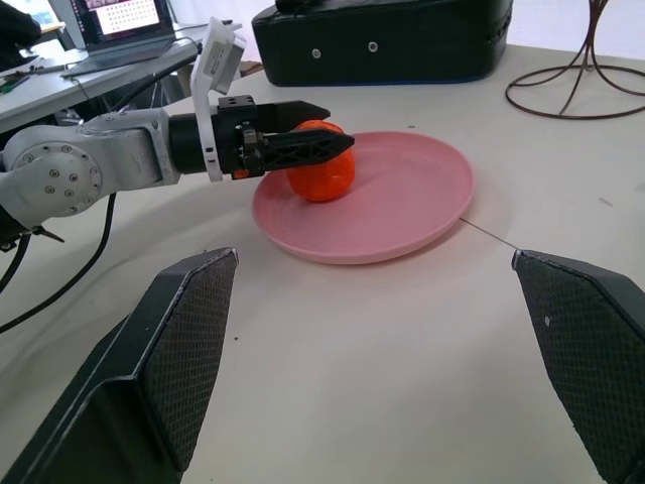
Input: Tell me which of the fruit at [323, 176] and the point at [453, 83] sits nearer to the lens.
Output: The fruit at [323, 176].
Input: Say which is nearer to the lens: the point at [182, 430] or the point at [14, 184].
Output: The point at [182, 430].
Input: The point at [172, 157] is how far from the camera in inches?
Output: Roughly 12.5 inches.
